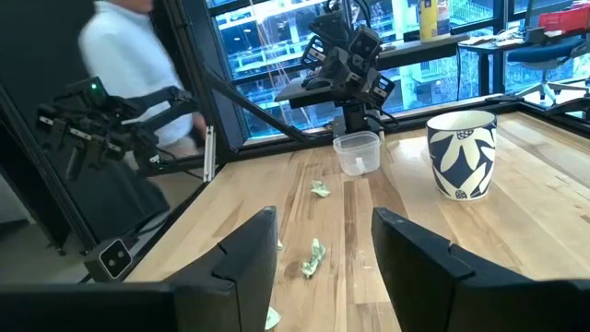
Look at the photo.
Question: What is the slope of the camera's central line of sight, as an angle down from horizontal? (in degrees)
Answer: 21

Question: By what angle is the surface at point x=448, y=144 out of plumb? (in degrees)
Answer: 4

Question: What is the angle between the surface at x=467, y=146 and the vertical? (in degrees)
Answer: 1

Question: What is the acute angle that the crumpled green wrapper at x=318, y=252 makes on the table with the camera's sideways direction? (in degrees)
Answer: 67

